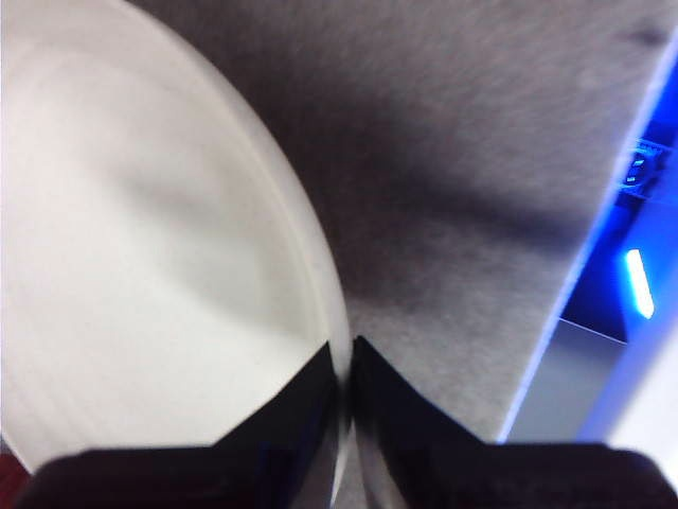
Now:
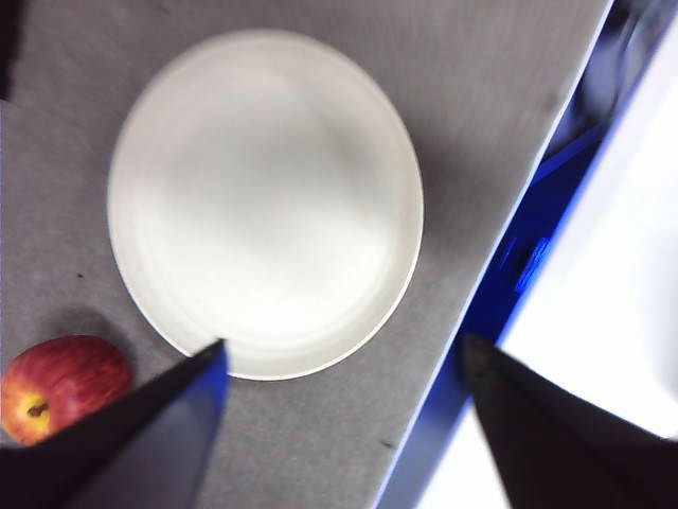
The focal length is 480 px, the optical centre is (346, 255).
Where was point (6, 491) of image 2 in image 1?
on the gripper
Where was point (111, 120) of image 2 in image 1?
out of view
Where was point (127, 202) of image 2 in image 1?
out of view
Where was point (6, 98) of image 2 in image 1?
out of view
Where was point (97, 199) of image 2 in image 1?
out of view
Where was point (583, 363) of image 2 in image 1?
out of view
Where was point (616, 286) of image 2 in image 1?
out of view
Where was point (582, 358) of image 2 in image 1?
out of view
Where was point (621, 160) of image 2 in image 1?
out of view
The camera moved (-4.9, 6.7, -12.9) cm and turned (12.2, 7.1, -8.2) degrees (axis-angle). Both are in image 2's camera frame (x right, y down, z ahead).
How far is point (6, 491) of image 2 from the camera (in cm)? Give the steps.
In image 1: it moves with the camera, so can't triangulate
Estimated depth ~ 5.7 cm
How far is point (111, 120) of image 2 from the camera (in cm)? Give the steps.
In image 1: out of view, so can't triangulate
Estimated depth ~ 33.8 cm
